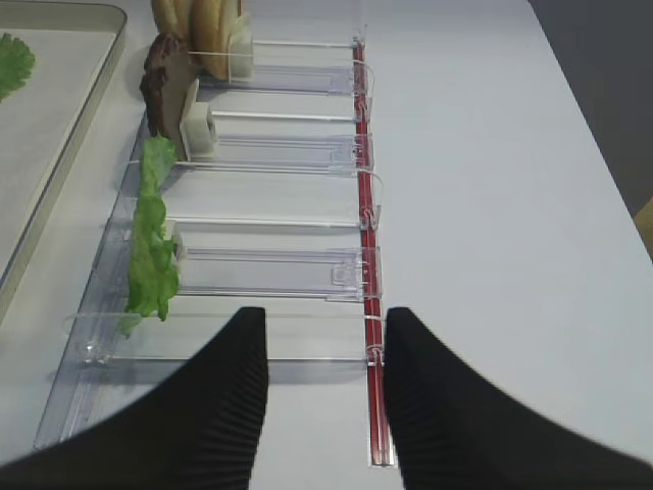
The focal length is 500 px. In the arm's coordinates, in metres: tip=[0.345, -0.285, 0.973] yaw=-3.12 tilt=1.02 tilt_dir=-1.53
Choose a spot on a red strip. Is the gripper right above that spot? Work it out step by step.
Red strip: pixel (369, 306)
Spot straight below the gripper: (331, 477)
Error right in the image ≈ 0.025 m
Error up in the image ≈ 0.100 m
Image right, in the arm's axes = (cos(yaw), sin(yaw)) = (cos(-3.12), sin(-3.12)) = (-1.000, -0.022)
Image up, in the arm's axes = (-sin(yaw), cos(yaw)) = (0.022, -1.000)
Move = error right × image right + error up × image up = 0.025 × (-1.000, -0.022) + 0.100 × (0.022, -1.000) = (-0.023, -0.101) m
New position = tip + move = (0.345, -0.285) + (-0.023, -0.101) = (0.322, -0.386) m
Distance to move = √((-0.023)² + (-0.101)²) = 0.104 m
Lined up (within 0.02 m)? 0.104 ≥ 0.02, so no
